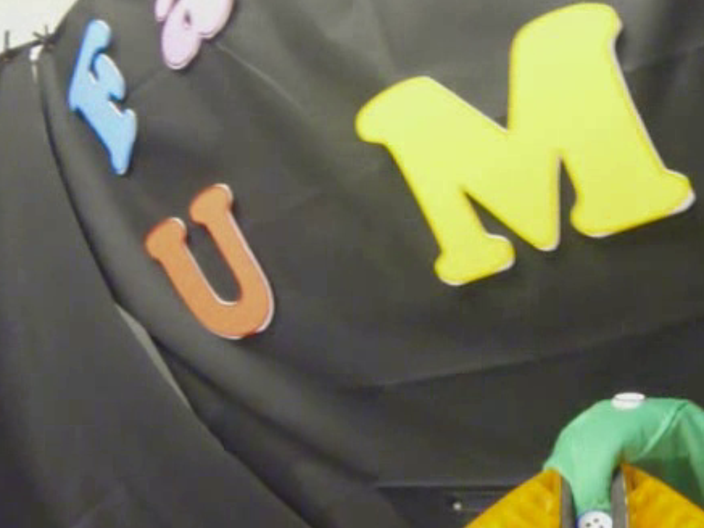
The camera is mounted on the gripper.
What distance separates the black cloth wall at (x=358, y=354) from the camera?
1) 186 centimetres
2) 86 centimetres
2
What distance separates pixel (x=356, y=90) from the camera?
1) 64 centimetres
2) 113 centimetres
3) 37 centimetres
1
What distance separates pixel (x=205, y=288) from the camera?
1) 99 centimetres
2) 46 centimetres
1
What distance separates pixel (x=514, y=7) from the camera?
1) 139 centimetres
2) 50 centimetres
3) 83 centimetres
2
